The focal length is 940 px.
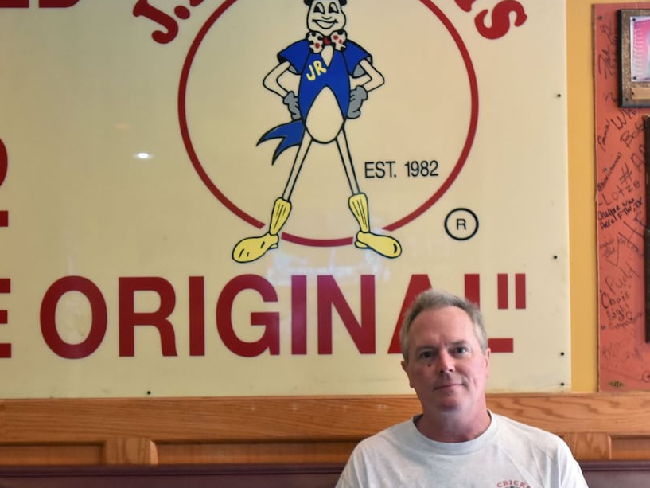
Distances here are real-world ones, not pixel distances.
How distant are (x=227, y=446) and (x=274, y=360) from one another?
10.8 inches

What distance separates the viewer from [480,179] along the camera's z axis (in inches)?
106

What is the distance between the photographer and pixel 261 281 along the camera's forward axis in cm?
261

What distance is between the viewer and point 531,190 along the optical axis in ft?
8.86

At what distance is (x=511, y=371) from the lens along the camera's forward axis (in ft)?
8.72

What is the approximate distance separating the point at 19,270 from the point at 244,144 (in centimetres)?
72

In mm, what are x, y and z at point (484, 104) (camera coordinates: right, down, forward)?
(443, -388, 2709)

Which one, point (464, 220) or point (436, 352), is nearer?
point (436, 352)

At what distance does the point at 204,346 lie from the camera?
258 cm

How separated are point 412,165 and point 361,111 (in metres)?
0.21

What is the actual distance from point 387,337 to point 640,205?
2.63 feet

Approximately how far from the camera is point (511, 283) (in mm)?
2680

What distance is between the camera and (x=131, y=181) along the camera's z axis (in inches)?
102

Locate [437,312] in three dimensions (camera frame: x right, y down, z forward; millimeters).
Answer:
(262, 161, 2230)

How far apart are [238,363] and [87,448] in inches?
19.0

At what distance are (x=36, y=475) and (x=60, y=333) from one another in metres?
0.40

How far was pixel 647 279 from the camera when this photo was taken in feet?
8.90

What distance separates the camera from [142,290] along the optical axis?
8.46 feet

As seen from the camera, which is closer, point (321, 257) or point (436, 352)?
point (436, 352)

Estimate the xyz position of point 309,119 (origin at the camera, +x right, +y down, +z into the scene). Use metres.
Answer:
(-0.04, -0.34, 2.65)

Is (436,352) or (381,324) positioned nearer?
(436,352)
